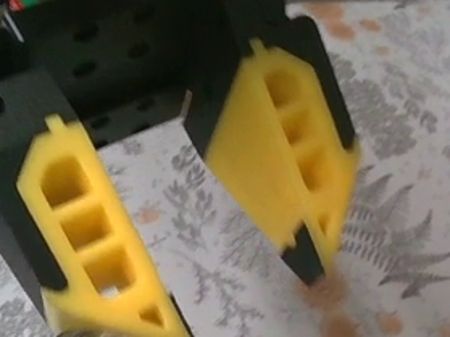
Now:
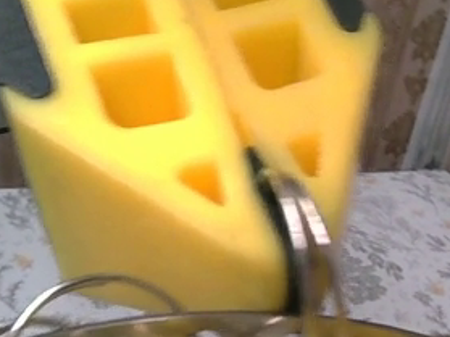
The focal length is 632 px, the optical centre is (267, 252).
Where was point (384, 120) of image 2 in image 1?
out of view
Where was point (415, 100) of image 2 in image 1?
out of view
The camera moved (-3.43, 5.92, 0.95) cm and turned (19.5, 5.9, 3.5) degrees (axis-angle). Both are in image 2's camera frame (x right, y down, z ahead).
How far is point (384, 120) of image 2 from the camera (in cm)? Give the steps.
Same point in image 1: out of view, so can't triangulate
Depth ≈ 86.7 cm
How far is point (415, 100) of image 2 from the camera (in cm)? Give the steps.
Same point in image 1: out of view, so can't triangulate
Depth ≈ 86.9 cm
